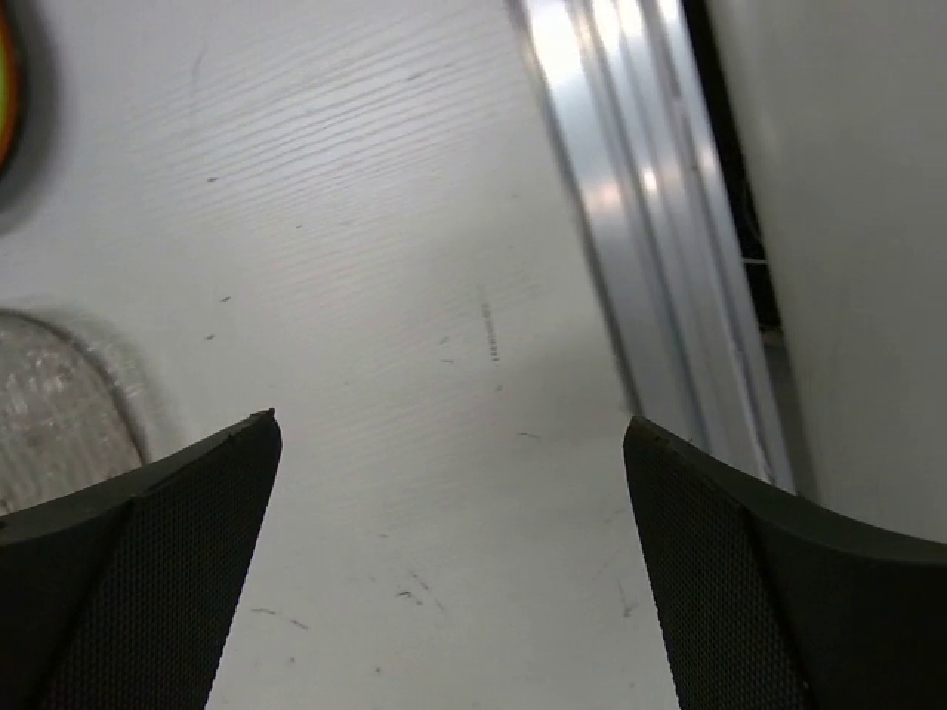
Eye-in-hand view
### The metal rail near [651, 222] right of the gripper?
Yes

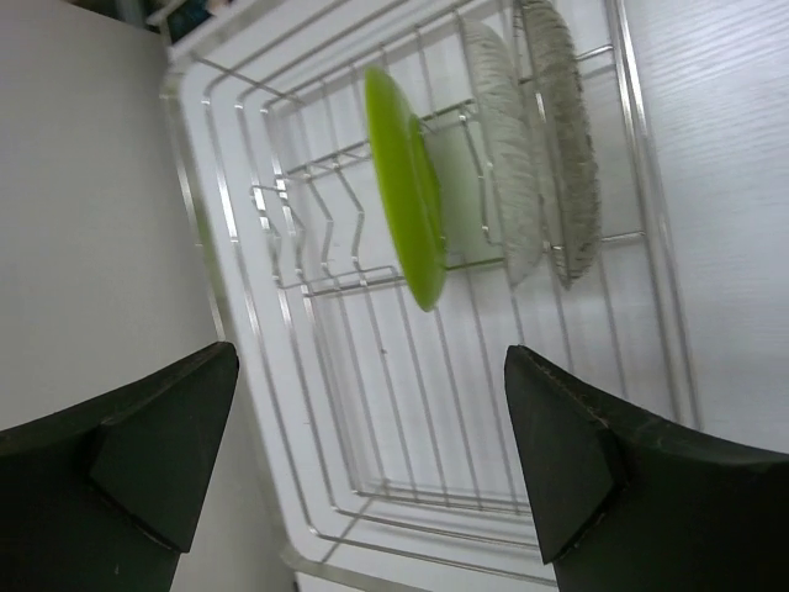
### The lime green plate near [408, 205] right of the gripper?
Yes

